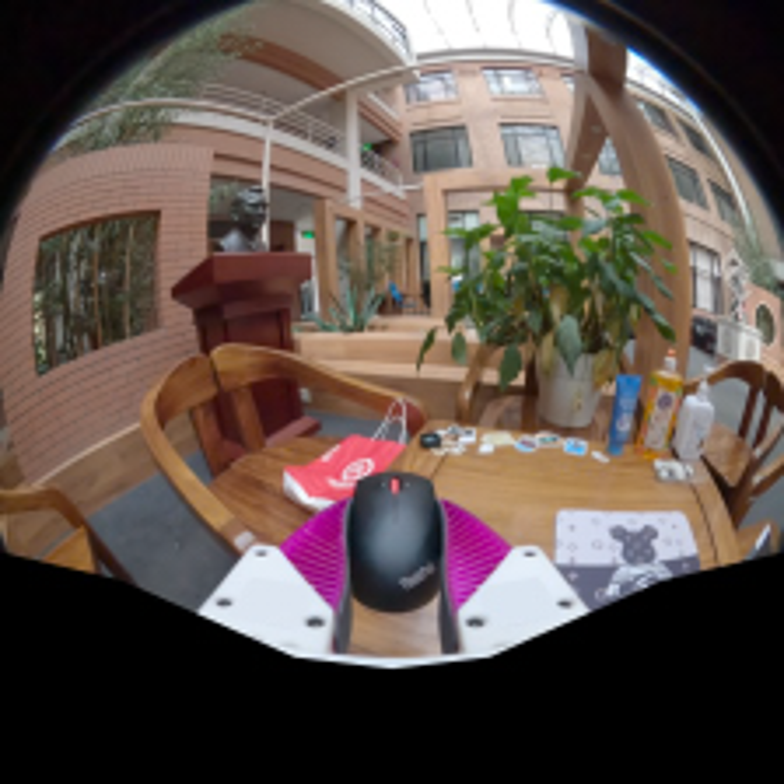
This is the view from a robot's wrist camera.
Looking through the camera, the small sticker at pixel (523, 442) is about 576 mm away.
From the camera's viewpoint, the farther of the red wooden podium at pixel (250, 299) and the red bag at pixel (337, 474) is the red wooden podium.
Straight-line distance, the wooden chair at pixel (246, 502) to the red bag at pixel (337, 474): 257 mm.
